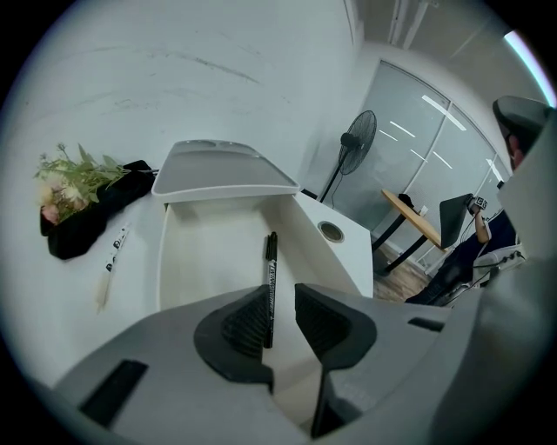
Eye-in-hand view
Query: Measured from the camera, is pixel x=381, y=270 farther than the black pen located at x=271, y=274? Answer yes or no.
Result: yes
Query: Can you tell how far pixel x=218, y=197 is from the camera? (Unit: inches)
Result: 5.5
Query: Given pixel x=337, y=151 and pixel x=249, y=142, return the one closer to the camera.
Result: pixel x=249, y=142
Query: closer to camera: pixel x=357, y=224 or pixel x=394, y=189?
Result: pixel x=357, y=224
